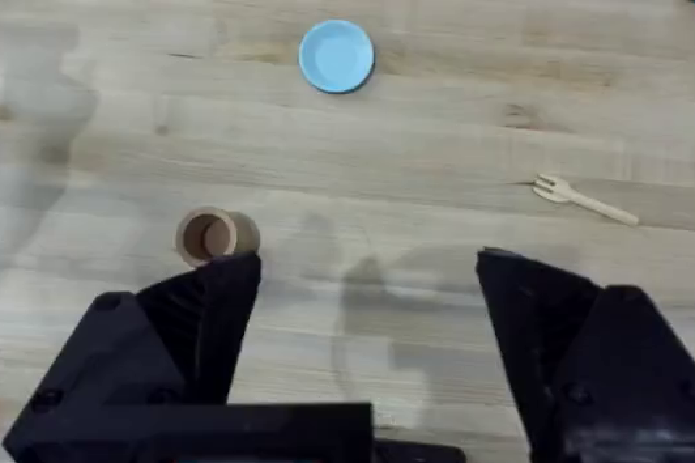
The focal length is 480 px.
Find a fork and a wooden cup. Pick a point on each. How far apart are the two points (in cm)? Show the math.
Fork: pixel (551, 187), depth ≈ 50.0 cm
Wooden cup: pixel (218, 233), depth ≈ 48.0 cm
Difference across the image ≈ 34.5 cm
Depth difference = 50.0 - 48.0 = 2.0 cm
Total distance = sqrt(difference across the image^2 + depth difference^2) = sqrt(34.5^2 + 2.0^2) = 34.6 cm
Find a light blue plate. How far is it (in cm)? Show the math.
Pixel: (337, 47)
Edge pixels: (299, 56), (372, 56)
Span in pixels = 372 - 299 = 73 px
Physical span ≈ 7.7 cm
Distance = focal length * physical span / span in pixels = 480 * 7.7 / 73 = 50.6 cm
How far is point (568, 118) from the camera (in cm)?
50.9
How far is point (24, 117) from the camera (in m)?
0.514
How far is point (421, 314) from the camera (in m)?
0.494
